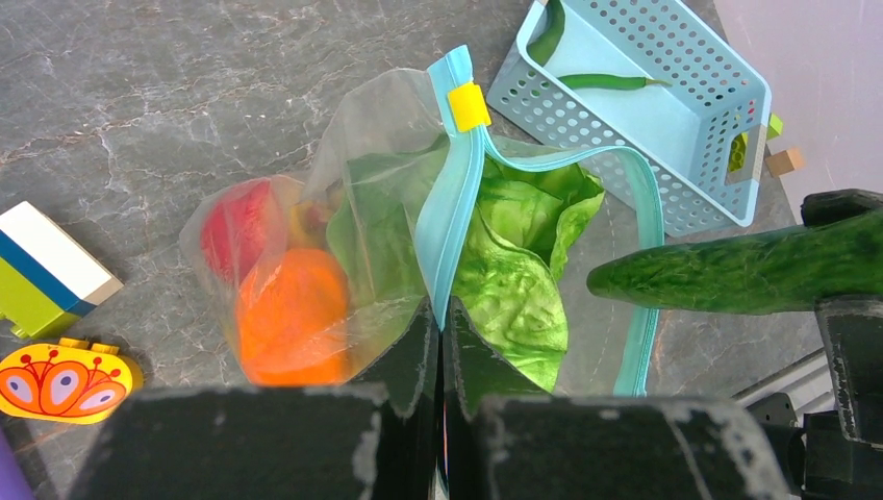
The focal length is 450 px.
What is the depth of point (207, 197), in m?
0.326
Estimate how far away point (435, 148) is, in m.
0.170
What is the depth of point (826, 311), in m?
0.127
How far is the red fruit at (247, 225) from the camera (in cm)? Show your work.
Physical size ~ 6.2 cm
Opposite edges: (204, 257), (277, 205)
Size in the image = sqrt((277 - 204)**2 + (257 - 205)**2) = 90 px
Distance from the camera = focal length * physical size / size in the image = 450 * 6.2 / 90 = 31.0 cm
